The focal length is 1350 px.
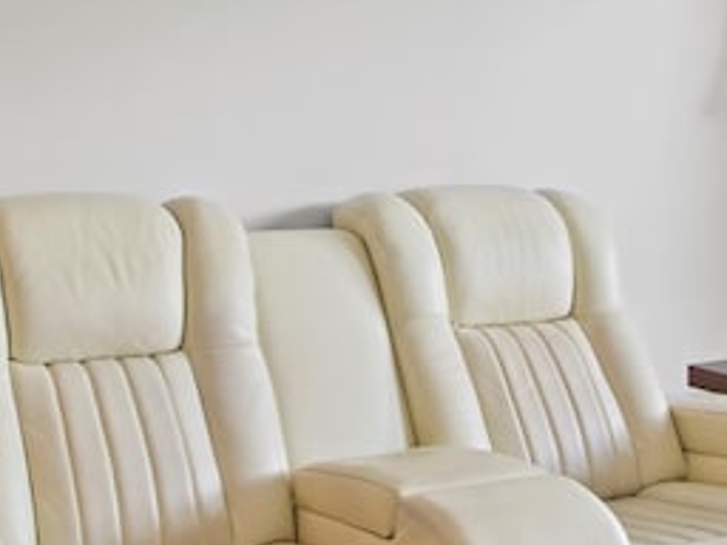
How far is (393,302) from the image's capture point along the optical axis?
9.48 ft

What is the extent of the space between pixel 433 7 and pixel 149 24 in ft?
2.42

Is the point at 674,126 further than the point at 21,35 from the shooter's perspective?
Yes

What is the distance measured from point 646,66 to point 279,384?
1465mm

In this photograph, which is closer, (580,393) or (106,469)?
(106,469)

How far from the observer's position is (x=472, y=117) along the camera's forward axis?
3.29 m

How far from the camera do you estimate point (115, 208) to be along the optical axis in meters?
2.61

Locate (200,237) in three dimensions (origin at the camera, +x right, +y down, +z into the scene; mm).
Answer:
(-323, -70, 2654)

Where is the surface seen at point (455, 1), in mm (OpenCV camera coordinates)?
(222, -653, 3227)

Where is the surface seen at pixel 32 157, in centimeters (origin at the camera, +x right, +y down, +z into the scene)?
(-67, -23, 269)

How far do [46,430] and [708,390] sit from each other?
1732 millimetres

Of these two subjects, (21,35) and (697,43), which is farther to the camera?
(697,43)

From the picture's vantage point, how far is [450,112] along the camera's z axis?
3254 mm

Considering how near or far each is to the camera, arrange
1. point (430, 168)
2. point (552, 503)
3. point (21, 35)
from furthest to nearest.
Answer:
point (430, 168), point (21, 35), point (552, 503)

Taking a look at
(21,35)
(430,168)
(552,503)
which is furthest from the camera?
(430,168)

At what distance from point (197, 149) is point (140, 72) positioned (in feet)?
0.69

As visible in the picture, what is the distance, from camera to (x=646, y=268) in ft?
11.9

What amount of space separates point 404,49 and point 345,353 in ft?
2.60

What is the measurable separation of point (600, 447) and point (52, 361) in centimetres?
120

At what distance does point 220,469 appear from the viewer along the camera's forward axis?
2.55m

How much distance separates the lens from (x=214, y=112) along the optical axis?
2.90 metres

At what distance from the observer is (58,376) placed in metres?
2.46

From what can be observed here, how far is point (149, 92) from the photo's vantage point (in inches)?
111
